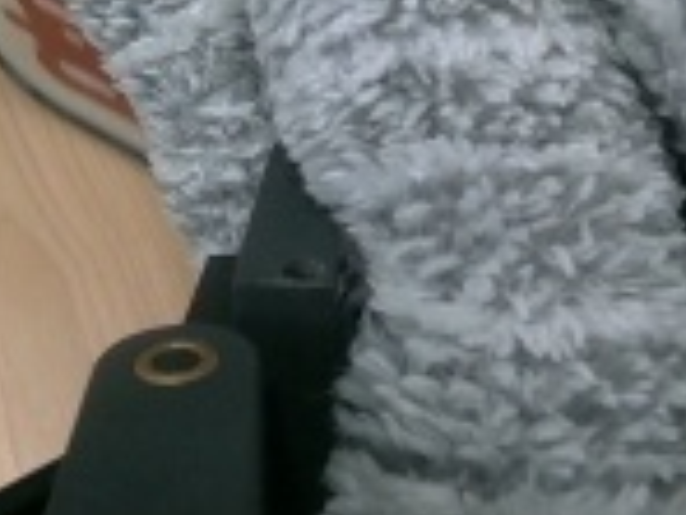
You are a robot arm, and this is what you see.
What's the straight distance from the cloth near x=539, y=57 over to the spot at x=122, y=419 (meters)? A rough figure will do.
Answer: 0.04 m
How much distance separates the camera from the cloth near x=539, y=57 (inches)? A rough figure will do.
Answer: 3 in
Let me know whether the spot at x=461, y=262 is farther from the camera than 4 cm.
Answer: yes
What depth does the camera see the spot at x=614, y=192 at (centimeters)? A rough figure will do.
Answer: 8 cm
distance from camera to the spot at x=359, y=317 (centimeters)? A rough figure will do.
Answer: 8 cm
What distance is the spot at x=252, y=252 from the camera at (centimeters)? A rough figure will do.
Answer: 8 cm
